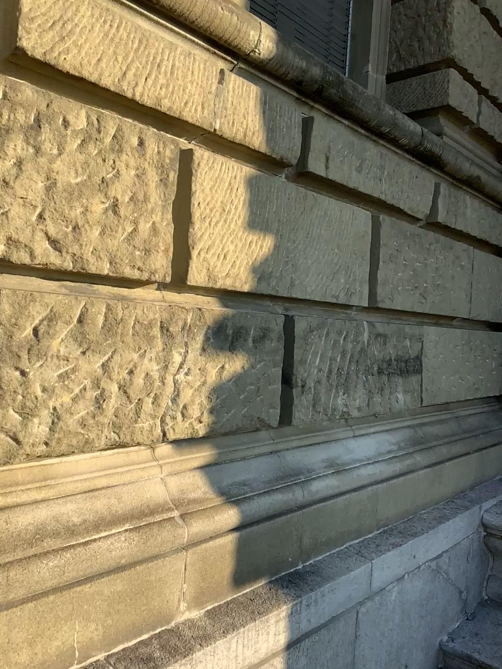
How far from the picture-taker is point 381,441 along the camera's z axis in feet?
8.96

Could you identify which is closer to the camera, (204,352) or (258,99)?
(204,352)

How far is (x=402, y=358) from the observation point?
2.84 metres

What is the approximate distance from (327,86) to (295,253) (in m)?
0.70

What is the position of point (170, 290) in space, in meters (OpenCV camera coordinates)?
(-0.26, -0.12, 1.80)

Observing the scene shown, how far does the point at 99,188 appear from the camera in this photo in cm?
152

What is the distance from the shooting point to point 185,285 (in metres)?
1.85

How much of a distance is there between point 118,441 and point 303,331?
3.05 ft

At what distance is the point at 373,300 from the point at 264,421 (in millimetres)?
923

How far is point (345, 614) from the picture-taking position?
2150 mm

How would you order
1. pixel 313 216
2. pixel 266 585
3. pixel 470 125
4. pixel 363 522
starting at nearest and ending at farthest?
pixel 266 585
pixel 313 216
pixel 363 522
pixel 470 125

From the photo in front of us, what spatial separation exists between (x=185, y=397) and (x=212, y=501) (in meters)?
0.36

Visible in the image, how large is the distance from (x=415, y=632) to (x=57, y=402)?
2.15 m

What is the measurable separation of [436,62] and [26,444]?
10.5 ft

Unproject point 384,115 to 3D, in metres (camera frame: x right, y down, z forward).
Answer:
(0.62, -0.98, 2.57)

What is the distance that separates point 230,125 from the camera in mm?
1878

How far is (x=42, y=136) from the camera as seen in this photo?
139cm

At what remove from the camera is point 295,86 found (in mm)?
2148

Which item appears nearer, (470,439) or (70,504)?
(70,504)

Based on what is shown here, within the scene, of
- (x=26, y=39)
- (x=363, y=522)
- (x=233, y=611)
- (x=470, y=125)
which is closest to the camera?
(x=26, y=39)

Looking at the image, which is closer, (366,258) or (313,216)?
(313,216)

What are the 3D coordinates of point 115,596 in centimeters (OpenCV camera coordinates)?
(-37, 74, 152)

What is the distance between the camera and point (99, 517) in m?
1.55
